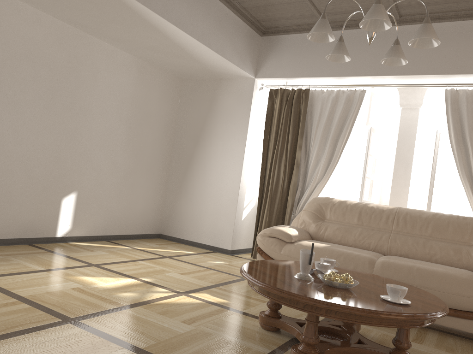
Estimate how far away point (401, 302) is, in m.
2.09
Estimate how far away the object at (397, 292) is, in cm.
209.2
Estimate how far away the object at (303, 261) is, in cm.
236.9
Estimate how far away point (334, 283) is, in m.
2.25
